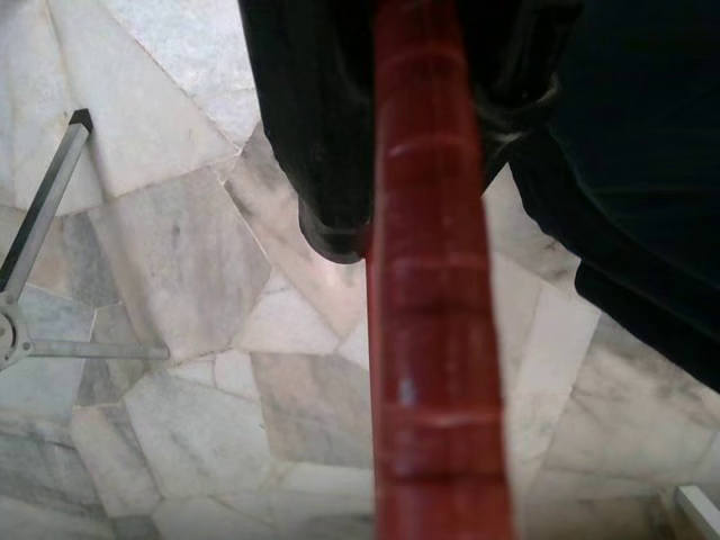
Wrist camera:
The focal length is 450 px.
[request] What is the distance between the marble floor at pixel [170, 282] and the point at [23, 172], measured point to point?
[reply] Approx. 28.6 cm
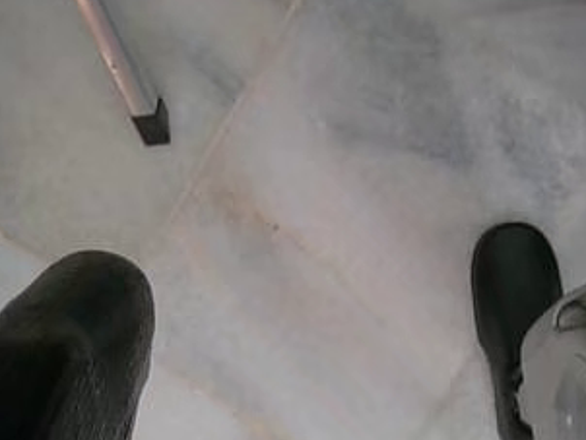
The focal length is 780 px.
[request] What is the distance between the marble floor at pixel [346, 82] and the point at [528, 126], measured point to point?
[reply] Approx. 14.7 cm
